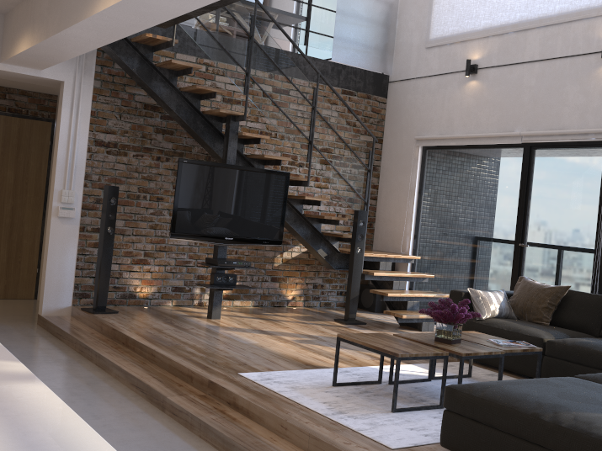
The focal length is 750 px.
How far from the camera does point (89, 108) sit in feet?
24.2

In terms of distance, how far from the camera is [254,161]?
779 centimetres

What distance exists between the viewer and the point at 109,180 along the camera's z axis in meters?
7.53

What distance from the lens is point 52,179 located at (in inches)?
288

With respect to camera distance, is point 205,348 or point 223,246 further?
point 223,246

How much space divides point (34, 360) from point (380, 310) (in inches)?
172

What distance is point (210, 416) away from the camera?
4.38m

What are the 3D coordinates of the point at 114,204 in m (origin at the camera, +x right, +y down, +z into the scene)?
(-1.76, -0.20, 7.17)

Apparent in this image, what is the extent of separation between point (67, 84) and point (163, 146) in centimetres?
112

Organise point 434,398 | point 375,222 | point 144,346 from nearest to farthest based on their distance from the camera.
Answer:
1. point 434,398
2. point 144,346
3. point 375,222

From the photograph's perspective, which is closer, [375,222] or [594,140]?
[594,140]

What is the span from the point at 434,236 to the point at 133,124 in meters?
3.56

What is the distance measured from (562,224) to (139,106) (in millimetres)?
4369

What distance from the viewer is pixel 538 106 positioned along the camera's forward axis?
7340 mm

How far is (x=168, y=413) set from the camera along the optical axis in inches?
184

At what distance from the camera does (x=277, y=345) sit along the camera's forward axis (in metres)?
6.28

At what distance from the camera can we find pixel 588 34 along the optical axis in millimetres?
6899

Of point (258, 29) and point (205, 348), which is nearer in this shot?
point (205, 348)

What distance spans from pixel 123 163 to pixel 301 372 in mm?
3359

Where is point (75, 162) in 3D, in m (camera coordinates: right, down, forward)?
(-2.19, -0.61, 7.35)

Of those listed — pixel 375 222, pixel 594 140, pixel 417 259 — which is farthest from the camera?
pixel 375 222

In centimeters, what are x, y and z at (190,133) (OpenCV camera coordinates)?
(-110, -92, 751)

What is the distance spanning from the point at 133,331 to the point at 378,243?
3876mm
